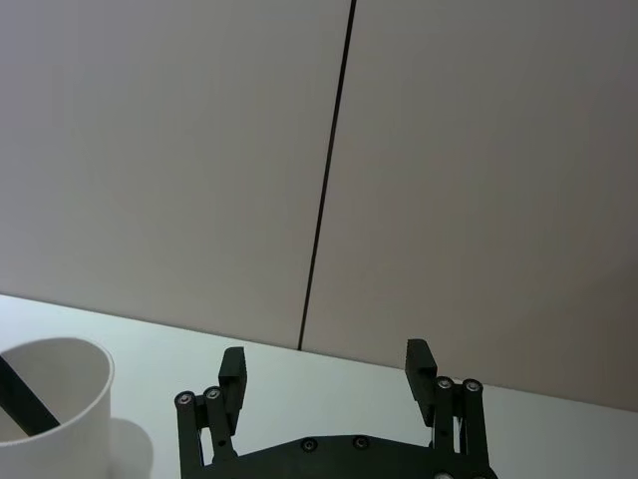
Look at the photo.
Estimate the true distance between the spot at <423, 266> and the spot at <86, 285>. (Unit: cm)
I'd say 38.4 cm.
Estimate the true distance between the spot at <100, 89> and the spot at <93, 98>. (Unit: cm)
I'd say 1.2 cm.
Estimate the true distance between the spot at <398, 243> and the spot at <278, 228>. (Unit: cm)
I'd say 12.1 cm.
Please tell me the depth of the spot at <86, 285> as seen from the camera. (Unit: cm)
Somewhere near 45.8 cm.
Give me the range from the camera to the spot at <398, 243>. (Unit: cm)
Approximately 39.2 cm.
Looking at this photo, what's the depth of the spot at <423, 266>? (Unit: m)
Around 0.399 m.
